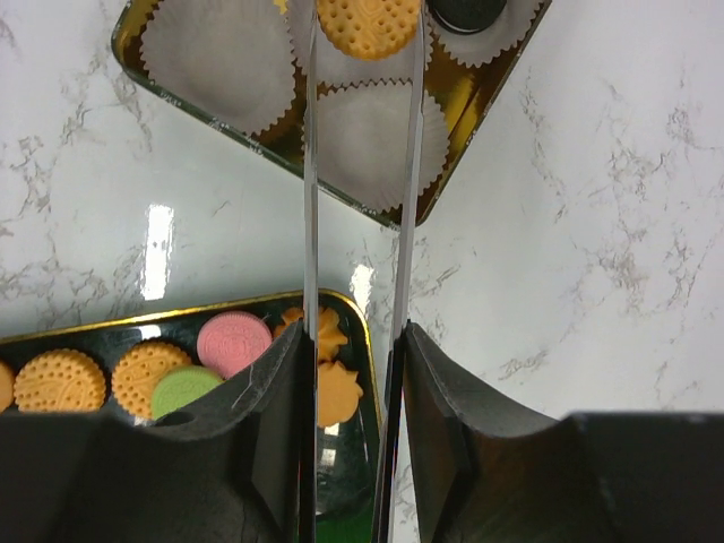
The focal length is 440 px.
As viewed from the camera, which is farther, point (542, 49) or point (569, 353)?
point (569, 353)

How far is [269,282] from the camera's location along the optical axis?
27.6 cm

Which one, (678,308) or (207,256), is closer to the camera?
(207,256)

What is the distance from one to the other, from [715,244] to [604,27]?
6.77 inches

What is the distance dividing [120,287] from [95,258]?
0.073ft

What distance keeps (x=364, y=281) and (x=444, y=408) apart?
8.13 inches

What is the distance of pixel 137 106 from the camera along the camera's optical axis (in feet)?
0.820

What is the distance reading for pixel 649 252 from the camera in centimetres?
30.8

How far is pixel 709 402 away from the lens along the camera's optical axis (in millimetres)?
336

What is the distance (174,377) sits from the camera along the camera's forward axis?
0.254 metres

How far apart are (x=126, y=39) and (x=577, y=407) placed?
1.177 feet

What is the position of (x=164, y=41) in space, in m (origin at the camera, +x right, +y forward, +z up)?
(-0.098, 0.219, 0.115)

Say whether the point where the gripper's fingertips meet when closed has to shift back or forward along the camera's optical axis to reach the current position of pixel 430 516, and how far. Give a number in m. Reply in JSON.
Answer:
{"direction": "back", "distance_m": 0.058}

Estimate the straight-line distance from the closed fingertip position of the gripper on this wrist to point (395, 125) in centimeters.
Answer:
13.5

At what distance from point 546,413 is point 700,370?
0.125 meters

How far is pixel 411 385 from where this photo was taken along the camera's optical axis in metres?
0.120

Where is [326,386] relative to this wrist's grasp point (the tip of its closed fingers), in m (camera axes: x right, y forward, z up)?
(-0.019, 0.122, -0.049)

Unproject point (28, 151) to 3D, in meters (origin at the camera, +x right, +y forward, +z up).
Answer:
(-0.187, 0.247, 0.069)

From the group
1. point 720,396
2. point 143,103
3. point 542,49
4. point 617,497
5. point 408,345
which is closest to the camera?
point 617,497

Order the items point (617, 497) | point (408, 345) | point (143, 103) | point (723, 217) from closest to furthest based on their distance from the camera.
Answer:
point (617, 497) < point (408, 345) < point (143, 103) < point (723, 217)

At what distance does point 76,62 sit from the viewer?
24.2cm

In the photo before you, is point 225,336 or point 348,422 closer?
point 225,336

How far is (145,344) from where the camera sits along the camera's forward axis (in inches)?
10.27

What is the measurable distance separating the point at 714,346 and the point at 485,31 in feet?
0.941

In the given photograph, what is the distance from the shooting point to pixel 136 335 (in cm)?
26.8

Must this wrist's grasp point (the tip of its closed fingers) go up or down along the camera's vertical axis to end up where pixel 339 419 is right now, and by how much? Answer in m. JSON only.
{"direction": "down", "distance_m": 0.071}

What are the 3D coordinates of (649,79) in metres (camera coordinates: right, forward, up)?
(0.190, 0.287, 0.126)
